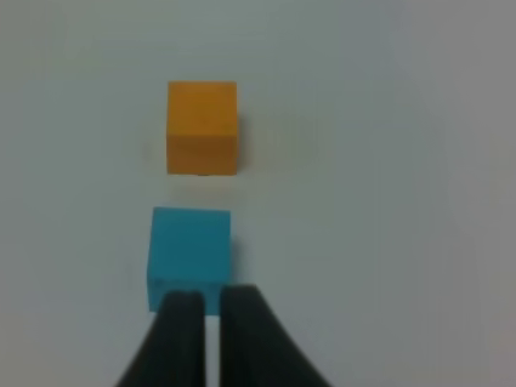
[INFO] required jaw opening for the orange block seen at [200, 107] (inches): 1.5
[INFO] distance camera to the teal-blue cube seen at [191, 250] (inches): 14.6
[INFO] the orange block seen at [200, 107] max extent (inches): 2.2
